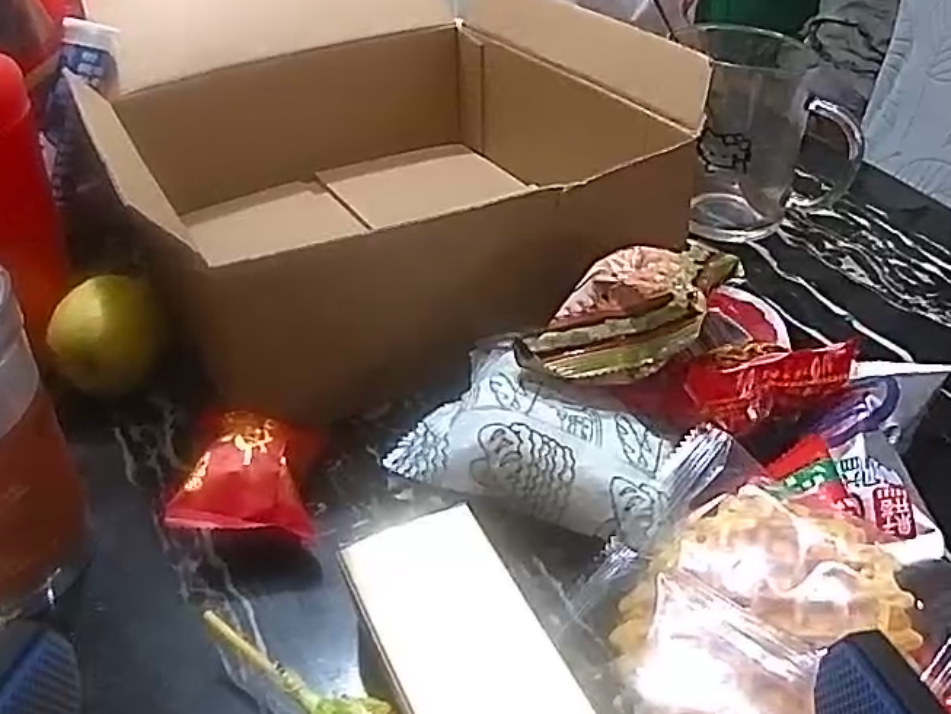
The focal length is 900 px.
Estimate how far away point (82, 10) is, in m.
0.496
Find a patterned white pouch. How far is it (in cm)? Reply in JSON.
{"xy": [559, 450], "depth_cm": 30.1}
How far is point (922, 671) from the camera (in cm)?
21.8
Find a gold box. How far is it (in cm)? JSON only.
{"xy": [479, 684], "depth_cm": 22.9}
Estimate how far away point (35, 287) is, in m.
0.384
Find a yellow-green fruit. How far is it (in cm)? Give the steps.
Pixel: (104, 334)
Endpoints: (83, 392), (130, 275)
Apparent size = √((130 − 83)² + (392 − 275)²) = 126 px
Actual size ≈ 5.6 cm
Depth = focal length × actual size / apparent size = 900 × 5.6 / 126 = 40.0 cm
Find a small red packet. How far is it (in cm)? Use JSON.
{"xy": [246, 472], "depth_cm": 31.2}
